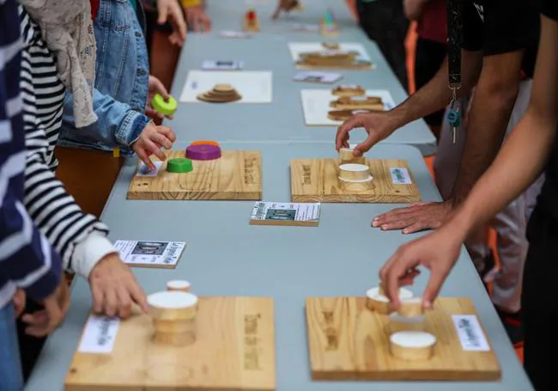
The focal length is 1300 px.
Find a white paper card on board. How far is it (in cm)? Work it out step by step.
Position in the image: (323, 106)
Opposite edges: (302, 109), (391, 97)
Apparent size = sqrt((391 - 302)^2 + (109 - 97)^2) = 90 px
Real size ≈ 24.0 cm
Distance = focal length * real size / apparent size = 1300 * 24.0 / 90 = 346.7 cm
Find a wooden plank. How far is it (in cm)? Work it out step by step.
Position in the image: (369, 344)
Opposite edges: (307, 332), (496, 359)
Apparent size = sqrt((496 - 307)^2 + (359 - 332)^2) = 191 px
Real size ≈ 31.6 cm
Distance = focal length * real size / apparent size = 1300 * 31.6 / 191 = 215.1 cm
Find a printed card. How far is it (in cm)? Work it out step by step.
Position in the image: (285, 214)
Opposite edges: (251, 214), (318, 214)
Apparent size = 318 - 251 = 67 px
Real size ≈ 13.6 cm
Distance = focal length * real size / apparent size = 1300 * 13.6 / 67 = 263.9 cm
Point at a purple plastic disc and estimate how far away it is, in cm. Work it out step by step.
Position in the image: (203, 152)
Opposite edges: (186, 152), (220, 152)
Apparent size = 220 - 186 = 34 px
Real size ≈ 7.5 cm
Distance = focal length * real size / apparent size = 1300 * 7.5 / 34 = 286.8 cm
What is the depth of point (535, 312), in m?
2.489
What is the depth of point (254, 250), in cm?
251.1
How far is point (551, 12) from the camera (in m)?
2.203
